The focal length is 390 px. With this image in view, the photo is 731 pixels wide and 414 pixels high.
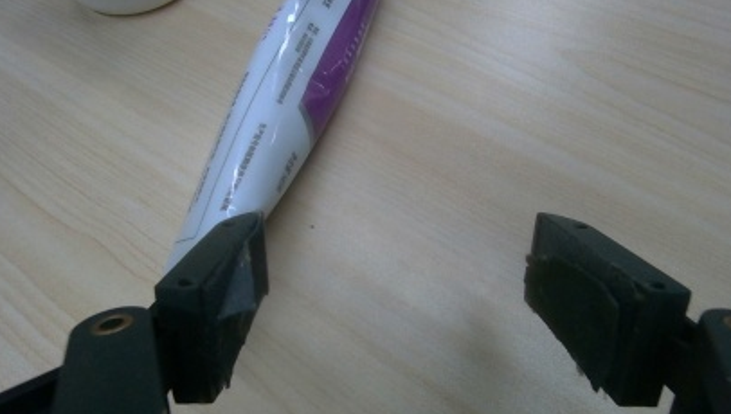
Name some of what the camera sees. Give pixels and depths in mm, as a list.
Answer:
- tube (278, 108): 131 mm

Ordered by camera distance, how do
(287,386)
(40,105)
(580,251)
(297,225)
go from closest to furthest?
(580,251) → (287,386) → (297,225) → (40,105)

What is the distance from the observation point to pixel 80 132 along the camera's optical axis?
0.17 m

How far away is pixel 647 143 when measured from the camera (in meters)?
0.16

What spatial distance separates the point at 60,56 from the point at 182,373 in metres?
0.20

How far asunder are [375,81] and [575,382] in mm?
136

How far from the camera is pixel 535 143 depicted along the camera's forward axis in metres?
0.16

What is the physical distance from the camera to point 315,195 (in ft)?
0.49

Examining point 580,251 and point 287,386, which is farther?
point 287,386

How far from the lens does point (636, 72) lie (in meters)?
0.17

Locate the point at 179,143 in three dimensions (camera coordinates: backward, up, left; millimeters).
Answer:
(-162, 27, 78)

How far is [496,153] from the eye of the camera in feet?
0.51

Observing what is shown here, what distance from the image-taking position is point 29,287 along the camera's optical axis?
0.14m

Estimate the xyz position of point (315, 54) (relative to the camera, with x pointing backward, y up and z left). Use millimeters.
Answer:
(-149, 58, 19)

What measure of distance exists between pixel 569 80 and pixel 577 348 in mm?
136

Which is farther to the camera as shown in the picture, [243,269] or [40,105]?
[40,105]

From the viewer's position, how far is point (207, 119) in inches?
6.61

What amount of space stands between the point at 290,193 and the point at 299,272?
3.2 cm
